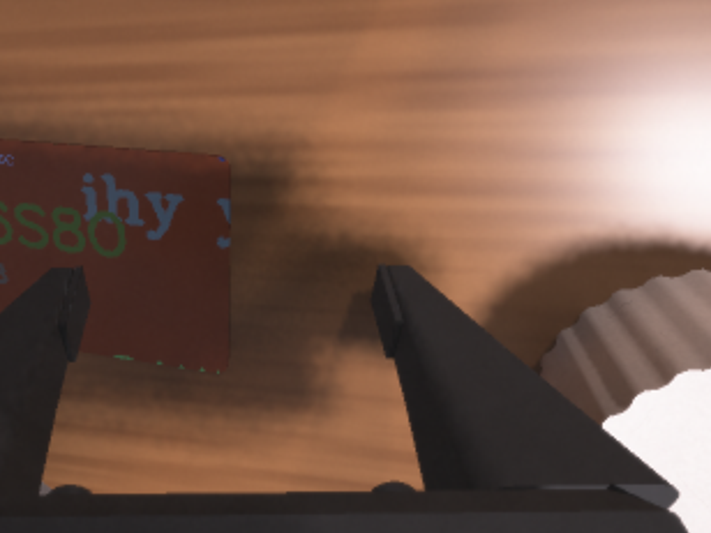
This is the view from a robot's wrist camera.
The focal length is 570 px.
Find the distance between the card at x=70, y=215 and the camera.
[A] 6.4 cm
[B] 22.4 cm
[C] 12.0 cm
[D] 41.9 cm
C
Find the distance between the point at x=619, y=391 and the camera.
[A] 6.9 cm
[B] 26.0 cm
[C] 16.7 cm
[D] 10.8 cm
D
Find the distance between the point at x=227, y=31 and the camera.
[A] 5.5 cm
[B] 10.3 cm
B
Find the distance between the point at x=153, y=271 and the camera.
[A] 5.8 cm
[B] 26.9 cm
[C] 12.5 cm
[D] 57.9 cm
C
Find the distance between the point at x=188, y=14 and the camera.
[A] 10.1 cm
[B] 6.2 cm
A
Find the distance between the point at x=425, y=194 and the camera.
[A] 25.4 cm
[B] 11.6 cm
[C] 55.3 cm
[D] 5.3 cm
B
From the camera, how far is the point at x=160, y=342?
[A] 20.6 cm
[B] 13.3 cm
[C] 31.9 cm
B
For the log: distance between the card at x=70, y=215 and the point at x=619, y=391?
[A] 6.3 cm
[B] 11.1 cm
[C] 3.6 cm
B
